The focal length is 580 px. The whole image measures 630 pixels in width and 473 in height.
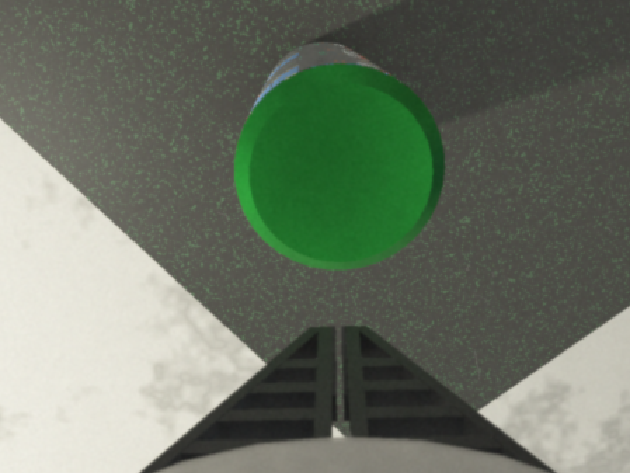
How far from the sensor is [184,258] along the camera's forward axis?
0.960ft

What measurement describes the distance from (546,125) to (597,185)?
4.2 cm

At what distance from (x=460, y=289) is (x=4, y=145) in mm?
233

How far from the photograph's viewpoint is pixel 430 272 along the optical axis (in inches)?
11.76

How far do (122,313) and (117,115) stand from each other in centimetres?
10.3

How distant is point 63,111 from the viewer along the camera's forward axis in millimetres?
266

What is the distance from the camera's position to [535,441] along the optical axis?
0.340m

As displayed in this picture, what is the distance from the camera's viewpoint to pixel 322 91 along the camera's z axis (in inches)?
5.29

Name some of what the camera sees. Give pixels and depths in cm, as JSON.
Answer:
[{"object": "can", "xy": [337, 160], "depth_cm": 14.0}]

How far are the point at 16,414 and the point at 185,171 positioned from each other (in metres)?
0.174

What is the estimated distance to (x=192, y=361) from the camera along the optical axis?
31.5cm

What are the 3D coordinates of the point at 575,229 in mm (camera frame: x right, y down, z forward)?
(133, -4, 292)

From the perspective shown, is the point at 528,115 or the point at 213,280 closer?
the point at 528,115

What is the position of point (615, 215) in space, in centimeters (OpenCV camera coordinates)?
(15.2, -1.1, 29.0)

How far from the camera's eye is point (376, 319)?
1.008 feet

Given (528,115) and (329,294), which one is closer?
(528,115)

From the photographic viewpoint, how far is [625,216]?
290mm
